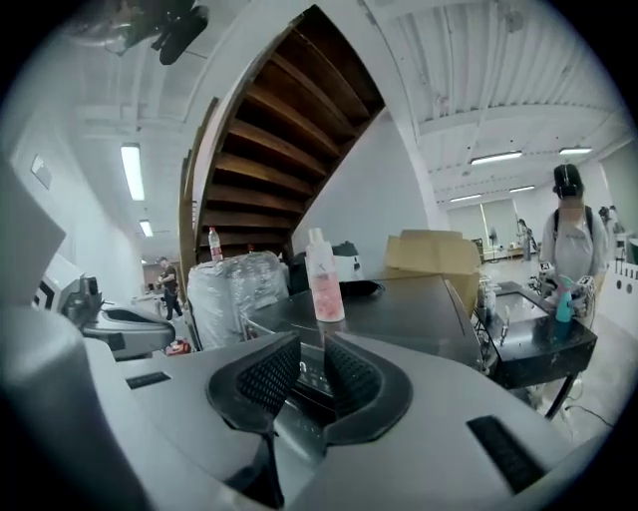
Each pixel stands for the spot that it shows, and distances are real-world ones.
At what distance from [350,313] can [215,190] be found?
133.9cm

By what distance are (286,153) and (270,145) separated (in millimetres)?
168

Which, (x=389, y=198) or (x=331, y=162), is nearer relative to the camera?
(x=389, y=198)

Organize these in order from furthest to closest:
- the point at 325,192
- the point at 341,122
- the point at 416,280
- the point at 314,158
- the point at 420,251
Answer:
the point at 325,192 → the point at 314,158 → the point at 341,122 → the point at 420,251 → the point at 416,280

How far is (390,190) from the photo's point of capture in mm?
1348

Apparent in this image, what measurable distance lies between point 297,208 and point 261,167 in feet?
2.291

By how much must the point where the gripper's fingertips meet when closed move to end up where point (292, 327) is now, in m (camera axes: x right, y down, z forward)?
(-0.044, 0.096, 0.182)

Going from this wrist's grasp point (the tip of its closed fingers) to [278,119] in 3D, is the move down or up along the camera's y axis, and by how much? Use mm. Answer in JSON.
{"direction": "up", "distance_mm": 1078}

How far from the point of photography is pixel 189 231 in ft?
3.986

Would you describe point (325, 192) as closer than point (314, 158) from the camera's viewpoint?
No

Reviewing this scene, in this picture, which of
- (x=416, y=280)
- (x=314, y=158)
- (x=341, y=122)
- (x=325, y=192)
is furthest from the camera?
(x=325, y=192)

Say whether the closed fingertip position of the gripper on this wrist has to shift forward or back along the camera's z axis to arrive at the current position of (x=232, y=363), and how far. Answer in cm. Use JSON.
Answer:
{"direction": "back", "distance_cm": 5.2}

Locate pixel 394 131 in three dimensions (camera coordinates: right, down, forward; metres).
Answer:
(0.812, -1.312, 1.211)

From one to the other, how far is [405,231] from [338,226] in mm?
723

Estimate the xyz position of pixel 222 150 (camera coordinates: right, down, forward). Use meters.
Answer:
(-0.715, -0.797, 0.885)

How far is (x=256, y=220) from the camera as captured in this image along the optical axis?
156.3 cm

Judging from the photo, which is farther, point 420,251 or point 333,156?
point 333,156

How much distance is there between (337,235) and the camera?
5.644 ft

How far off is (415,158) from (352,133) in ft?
2.500

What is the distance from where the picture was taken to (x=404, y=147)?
47.37 inches

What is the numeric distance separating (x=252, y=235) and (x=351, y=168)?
1.390 metres

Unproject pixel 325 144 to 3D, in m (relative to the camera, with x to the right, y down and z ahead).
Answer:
(0.079, -1.076, 1.255)

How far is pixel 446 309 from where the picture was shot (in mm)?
243

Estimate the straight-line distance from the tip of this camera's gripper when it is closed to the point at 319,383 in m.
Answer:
0.208

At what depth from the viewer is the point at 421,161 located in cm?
157.8

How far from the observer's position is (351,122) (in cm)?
128.2

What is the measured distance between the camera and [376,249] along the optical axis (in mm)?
1497
